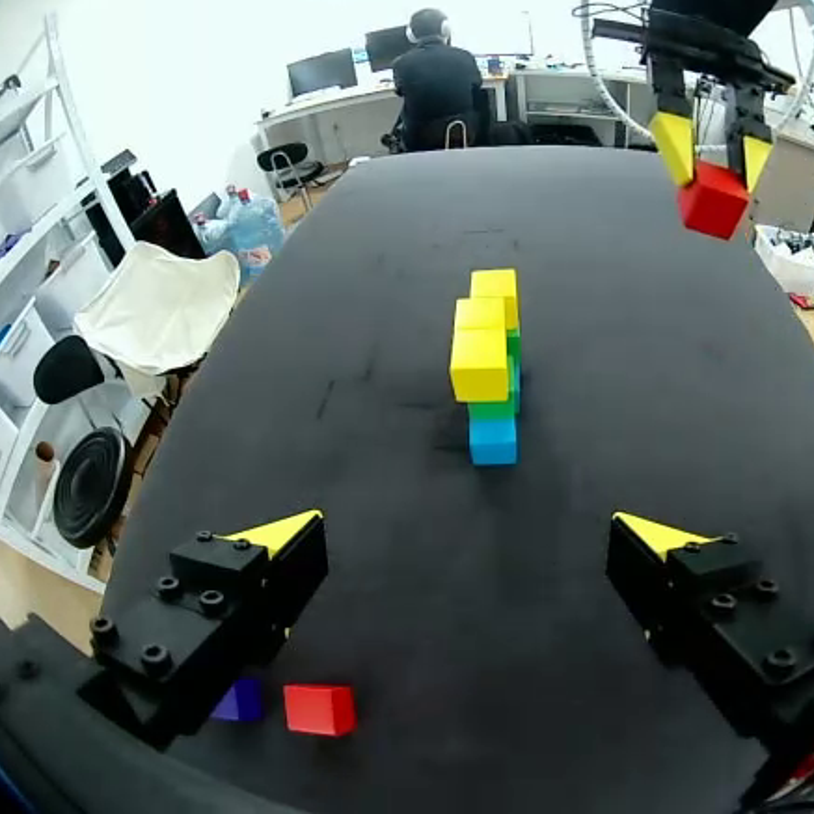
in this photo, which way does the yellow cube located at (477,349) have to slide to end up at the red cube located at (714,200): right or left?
right

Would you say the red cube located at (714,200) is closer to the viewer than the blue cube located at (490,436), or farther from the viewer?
closer

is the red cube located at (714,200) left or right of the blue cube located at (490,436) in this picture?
right

